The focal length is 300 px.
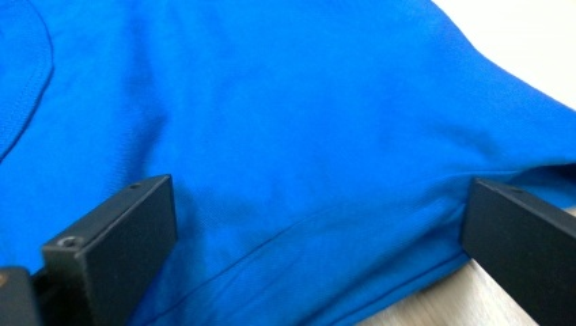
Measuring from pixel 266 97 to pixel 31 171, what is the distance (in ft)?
0.286

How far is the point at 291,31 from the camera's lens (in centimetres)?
12.7

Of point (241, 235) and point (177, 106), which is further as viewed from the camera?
point (177, 106)

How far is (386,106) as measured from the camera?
0.104 metres

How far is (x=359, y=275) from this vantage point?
3.18 inches

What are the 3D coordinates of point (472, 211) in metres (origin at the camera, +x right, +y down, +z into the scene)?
(0.050, 0.013, 0.079)

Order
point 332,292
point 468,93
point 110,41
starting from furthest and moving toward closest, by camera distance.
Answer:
point 110,41 > point 468,93 > point 332,292

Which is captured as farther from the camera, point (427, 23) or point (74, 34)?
point (74, 34)

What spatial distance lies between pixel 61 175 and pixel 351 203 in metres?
0.098

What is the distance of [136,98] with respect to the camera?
111 mm

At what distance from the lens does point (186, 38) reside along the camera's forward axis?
0.428 feet

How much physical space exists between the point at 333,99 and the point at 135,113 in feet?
0.237

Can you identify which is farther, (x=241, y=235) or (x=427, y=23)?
(x=427, y=23)

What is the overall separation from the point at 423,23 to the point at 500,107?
4.7cm

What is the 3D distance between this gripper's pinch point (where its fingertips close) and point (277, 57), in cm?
5.2

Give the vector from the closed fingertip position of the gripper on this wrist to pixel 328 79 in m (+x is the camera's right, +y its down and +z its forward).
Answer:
(0.007, -0.038, 0.000)

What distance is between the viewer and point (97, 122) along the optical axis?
106 millimetres

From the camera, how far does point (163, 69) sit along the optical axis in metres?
0.122

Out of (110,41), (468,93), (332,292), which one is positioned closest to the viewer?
(332,292)

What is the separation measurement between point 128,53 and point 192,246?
9.0 centimetres

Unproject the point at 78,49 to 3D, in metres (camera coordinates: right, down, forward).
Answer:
(-0.095, -0.051, 0.133)

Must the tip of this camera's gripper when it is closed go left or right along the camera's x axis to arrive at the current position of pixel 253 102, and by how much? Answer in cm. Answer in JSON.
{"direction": "left", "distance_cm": 2.1}

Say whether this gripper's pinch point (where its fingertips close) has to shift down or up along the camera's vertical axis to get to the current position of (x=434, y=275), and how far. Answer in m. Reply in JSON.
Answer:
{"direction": "down", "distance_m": 0.025}

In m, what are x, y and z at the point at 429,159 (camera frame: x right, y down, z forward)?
(0.045, -0.001, 0.093)

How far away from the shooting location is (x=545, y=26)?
0.146 metres

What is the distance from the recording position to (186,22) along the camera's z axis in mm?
145

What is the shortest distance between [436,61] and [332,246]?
7.8cm
